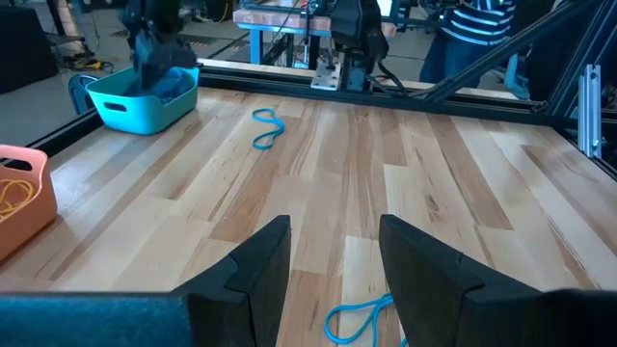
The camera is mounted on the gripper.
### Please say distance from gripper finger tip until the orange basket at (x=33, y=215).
About 29.0 cm

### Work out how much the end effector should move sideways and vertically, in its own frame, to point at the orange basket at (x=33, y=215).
24.6 cm to the left / 6.5 cm down

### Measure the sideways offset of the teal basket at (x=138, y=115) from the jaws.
23.8 cm to the left

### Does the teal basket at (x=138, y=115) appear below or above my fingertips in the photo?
Above

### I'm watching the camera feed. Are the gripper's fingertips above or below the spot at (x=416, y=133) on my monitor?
Below

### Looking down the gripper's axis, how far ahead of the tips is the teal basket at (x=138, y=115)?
About 31.5 cm

